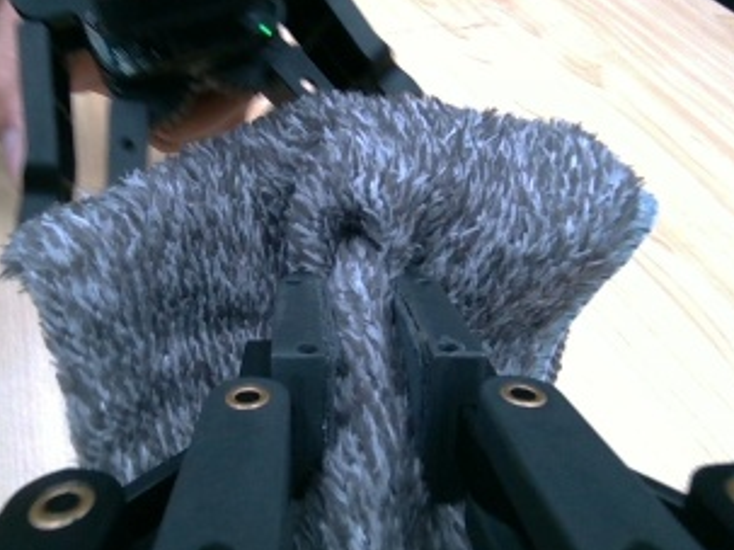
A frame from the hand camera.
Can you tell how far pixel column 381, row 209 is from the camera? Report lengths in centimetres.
9.7 centimetres

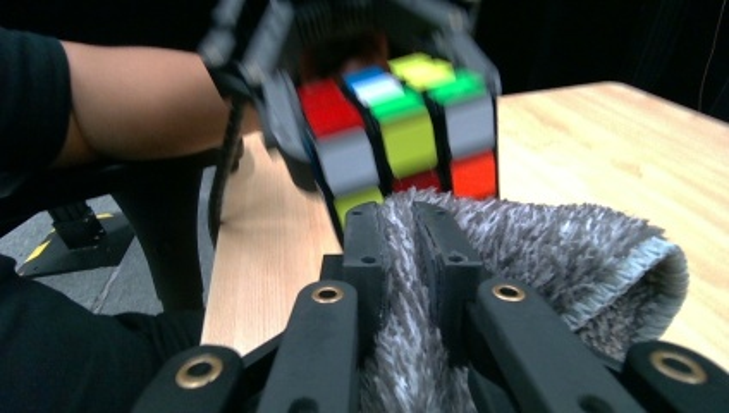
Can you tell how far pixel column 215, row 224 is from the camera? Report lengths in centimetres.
32.9 centimetres

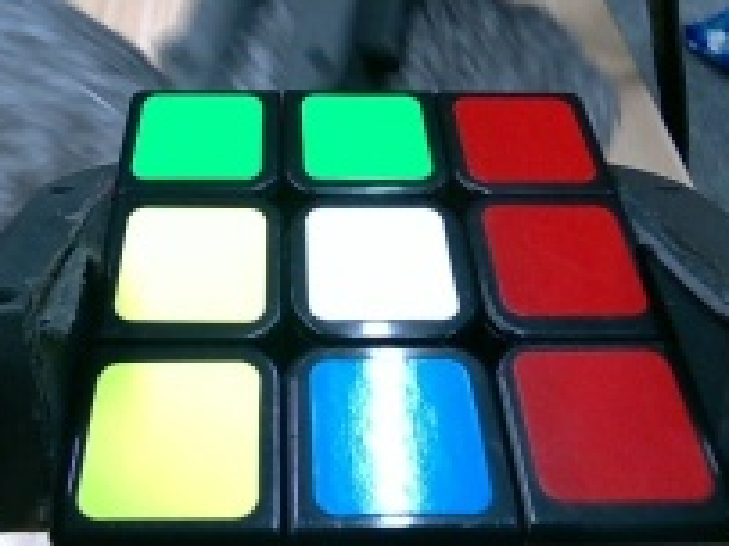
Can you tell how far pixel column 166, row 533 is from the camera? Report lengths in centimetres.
6.6 centimetres

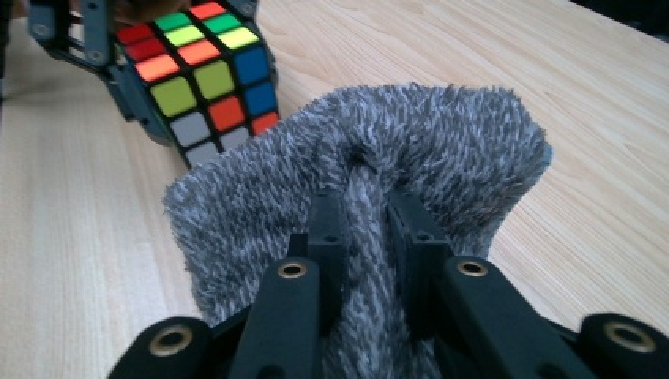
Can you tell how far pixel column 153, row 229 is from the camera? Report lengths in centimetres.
20.9 centimetres

